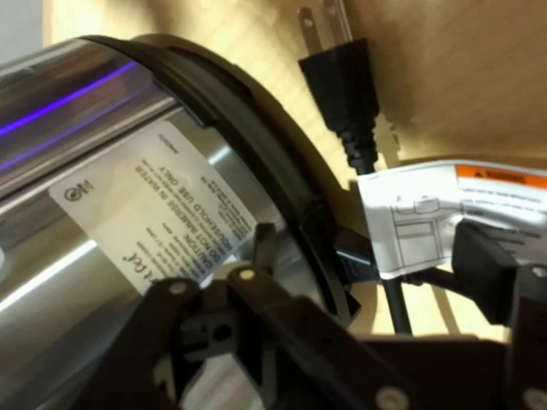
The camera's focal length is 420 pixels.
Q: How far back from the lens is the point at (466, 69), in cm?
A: About 14.3 cm from the camera.
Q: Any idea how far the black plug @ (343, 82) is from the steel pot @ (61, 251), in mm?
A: Just about 116 mm.
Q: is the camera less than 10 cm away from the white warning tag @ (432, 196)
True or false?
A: false
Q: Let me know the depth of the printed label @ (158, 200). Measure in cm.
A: About 16.1 cm from the camera.
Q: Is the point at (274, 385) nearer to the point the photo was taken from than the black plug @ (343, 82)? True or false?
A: true
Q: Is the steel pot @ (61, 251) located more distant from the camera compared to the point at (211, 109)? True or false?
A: false
